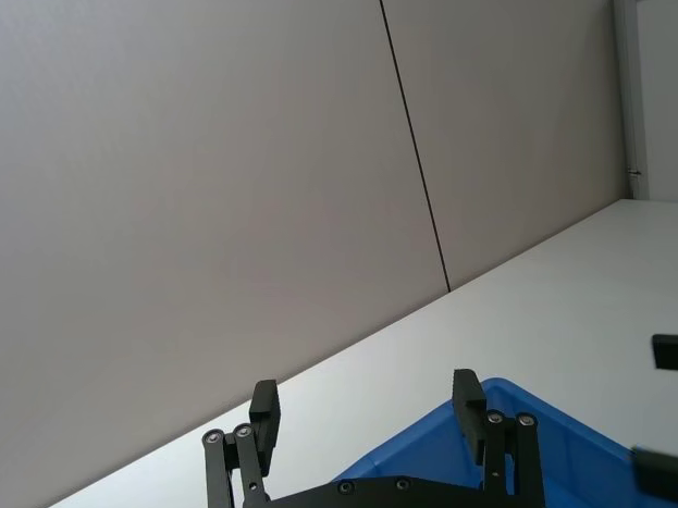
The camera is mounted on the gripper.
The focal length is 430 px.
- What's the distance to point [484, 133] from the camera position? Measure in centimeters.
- It's about 64 cm away.
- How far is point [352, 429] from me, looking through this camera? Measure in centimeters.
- That's 44 cm.
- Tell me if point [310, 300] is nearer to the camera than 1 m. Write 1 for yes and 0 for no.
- 1
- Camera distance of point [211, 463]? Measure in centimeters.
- It's 15 cm away.
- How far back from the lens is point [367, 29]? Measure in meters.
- That's 0.53 m.
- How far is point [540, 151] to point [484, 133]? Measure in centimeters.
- Roughly 12 cm in a straight line.
